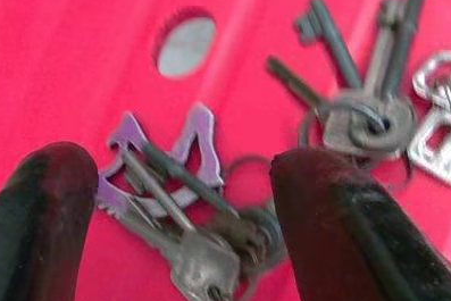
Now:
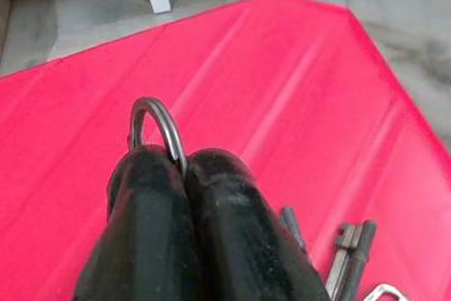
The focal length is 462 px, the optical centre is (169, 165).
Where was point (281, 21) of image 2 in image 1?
out of view
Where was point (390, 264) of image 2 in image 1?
[447, 26]
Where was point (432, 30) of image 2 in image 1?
out of view
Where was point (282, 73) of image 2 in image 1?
out of view
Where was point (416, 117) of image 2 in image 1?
out of view
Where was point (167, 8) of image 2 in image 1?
out of view
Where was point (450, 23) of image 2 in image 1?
out of view
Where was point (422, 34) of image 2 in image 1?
out of view
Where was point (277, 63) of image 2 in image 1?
out of view
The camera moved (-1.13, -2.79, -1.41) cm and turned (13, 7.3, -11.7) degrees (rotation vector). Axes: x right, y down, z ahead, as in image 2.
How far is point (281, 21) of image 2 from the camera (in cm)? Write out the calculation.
Match in image 1: out of view, so can't triangulate
Depth: about 25.0 cm
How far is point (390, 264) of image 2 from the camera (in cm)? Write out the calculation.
Match in image 1: (447, 26)
Lens distortion: small
With the camera's turn undone = (447, 26) rotated by (-13, -7.3, 11.7) degrees = (376, 187)
Shift in y = 187 - 264 = -77 px
Pixels from centre = 187 - 165 = 22 px
Depth = (focal length * move down - pixels from centre * move ahead) / shift = (462 * (-2.79) - 22 * (-1.41)) / (-77) = (-1288.98 - (-31.02)) / (-77) = -1257.96 / (-77) = 16.3 cm
